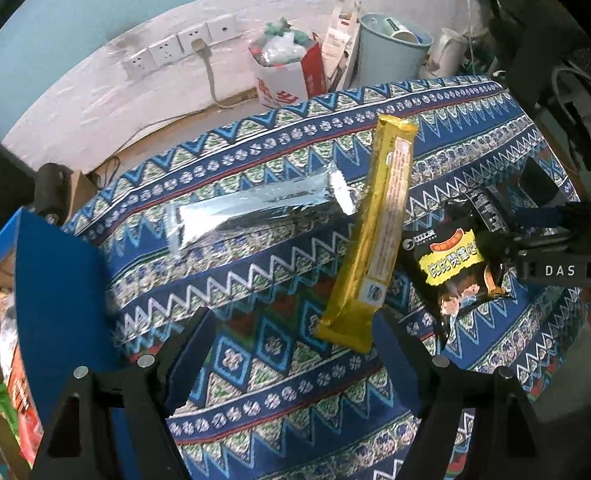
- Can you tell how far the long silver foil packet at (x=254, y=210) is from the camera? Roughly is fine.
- 188 millimetres
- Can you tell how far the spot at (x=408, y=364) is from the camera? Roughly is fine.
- 68 millimetres
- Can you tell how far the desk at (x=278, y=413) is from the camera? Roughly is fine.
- 146 millimetres
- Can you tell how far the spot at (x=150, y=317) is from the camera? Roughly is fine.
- 161 millimetres
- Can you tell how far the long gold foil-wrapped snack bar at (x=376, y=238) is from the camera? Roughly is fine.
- 163 millimetres
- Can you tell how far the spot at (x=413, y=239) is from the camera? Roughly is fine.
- 187 millimetres
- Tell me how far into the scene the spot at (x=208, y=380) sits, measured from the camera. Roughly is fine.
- 150 millimetres
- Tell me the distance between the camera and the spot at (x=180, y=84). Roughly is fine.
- 562 millimetres
